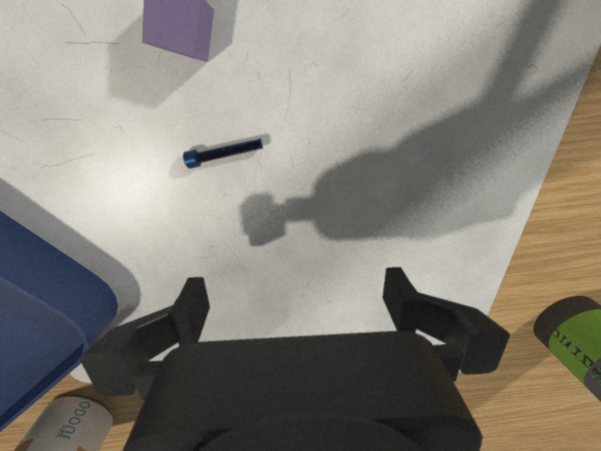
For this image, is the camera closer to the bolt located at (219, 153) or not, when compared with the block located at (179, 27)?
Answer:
No.
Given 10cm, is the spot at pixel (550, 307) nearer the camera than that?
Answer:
No.
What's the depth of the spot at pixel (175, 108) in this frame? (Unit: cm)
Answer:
14.7
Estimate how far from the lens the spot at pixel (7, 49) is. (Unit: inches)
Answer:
5.2
